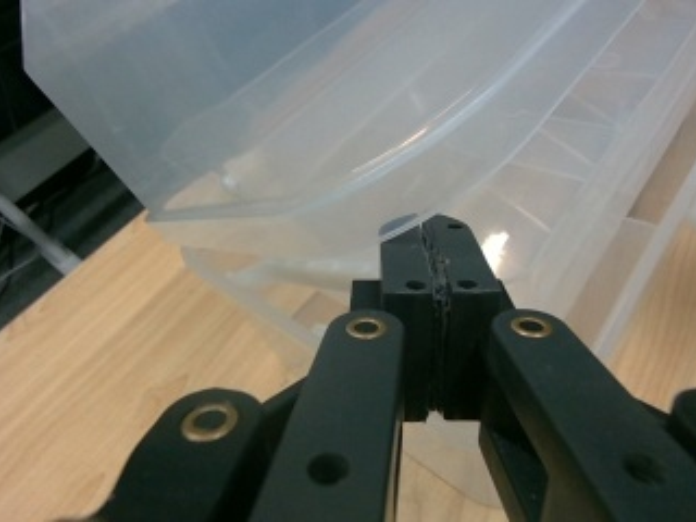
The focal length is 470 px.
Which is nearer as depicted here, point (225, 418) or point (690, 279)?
point (225, 418)

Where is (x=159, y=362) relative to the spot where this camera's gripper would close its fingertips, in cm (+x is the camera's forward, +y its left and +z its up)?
(20.6, 14.0, -6.4)

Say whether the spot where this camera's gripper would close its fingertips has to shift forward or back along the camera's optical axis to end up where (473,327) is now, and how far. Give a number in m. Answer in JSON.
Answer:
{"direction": "back", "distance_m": 0.024}

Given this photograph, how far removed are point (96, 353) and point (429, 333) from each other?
31.7 centimetres

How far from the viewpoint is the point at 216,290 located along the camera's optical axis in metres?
0.347

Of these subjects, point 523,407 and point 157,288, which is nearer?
point 523,407

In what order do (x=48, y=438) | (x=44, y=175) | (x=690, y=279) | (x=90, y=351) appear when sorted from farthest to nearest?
(x=44, y=175) → (x=90, y=351) → (x=48, y=438) → (x=690, y=279)

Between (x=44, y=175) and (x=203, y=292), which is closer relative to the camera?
(x=203, y=292)

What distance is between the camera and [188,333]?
1.071 feet

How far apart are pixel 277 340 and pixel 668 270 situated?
230 mm

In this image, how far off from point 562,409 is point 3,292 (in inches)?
74.31

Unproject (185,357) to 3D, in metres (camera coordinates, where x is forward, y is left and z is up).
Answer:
(0.312, 0.104, -0.062)

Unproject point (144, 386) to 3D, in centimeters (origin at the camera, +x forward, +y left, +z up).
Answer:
(30.7, 12.7, -7.9)

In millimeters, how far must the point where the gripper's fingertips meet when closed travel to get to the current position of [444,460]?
147

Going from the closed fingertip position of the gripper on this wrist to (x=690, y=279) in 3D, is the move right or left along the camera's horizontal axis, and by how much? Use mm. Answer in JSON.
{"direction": "right", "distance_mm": 168}

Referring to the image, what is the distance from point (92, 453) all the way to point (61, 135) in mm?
1482

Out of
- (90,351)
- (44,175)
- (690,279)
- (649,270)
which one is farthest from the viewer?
(44,175)

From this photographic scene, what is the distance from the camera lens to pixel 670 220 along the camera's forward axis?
0.156 m

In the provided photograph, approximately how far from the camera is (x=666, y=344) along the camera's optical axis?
0.734 ft

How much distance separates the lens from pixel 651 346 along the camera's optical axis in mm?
226

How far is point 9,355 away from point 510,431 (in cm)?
39.8

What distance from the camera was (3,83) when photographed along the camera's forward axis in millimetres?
1555

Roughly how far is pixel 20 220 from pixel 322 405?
1660mm

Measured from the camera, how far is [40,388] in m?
0.332

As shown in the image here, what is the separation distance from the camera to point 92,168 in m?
1.942

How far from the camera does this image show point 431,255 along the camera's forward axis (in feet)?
0.345

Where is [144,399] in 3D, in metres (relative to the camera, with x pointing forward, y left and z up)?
(0.301, 0.125, -0.085)
